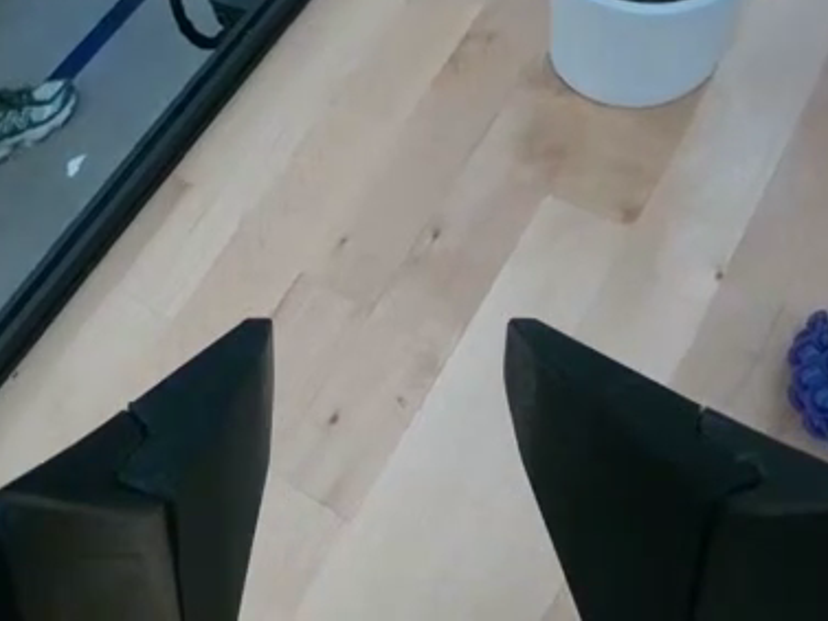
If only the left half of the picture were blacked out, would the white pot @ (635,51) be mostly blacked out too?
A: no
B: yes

A

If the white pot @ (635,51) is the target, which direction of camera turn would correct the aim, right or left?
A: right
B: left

A

